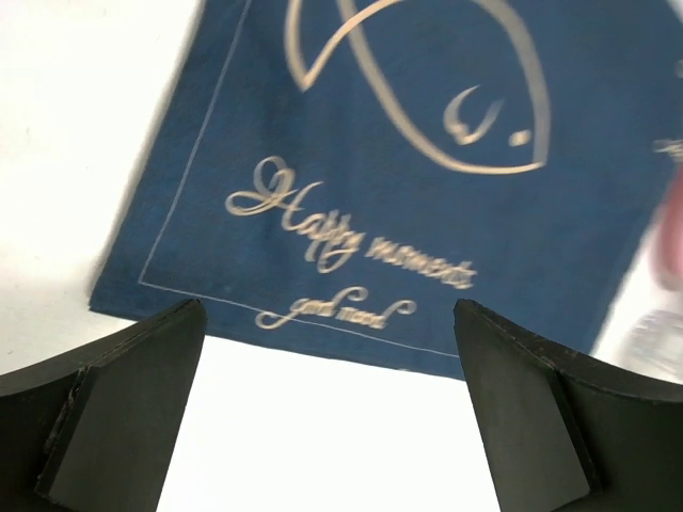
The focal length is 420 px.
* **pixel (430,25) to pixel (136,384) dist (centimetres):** 25
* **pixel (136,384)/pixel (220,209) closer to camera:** pixel (136,384)
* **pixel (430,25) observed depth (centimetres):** 25
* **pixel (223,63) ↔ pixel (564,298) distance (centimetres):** 35
